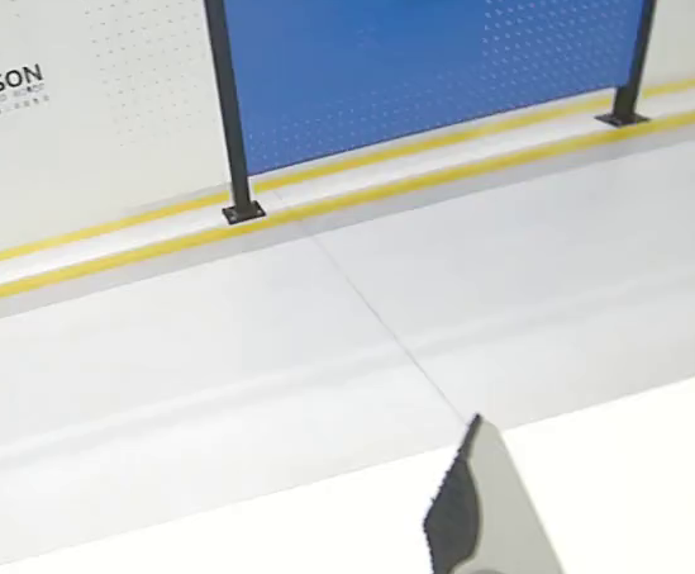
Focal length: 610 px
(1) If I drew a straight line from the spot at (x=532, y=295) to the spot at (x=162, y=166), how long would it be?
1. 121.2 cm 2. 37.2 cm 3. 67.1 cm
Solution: 1.
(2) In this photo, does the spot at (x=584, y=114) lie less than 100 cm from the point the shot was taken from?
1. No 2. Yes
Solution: 1.
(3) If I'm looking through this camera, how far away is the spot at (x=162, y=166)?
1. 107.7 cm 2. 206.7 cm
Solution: 2.
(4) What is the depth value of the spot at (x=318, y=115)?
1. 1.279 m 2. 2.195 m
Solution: 2.
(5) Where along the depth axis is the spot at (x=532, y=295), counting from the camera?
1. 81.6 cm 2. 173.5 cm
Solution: 2.
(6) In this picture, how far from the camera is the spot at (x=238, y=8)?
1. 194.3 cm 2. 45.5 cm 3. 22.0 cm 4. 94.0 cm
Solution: 1.
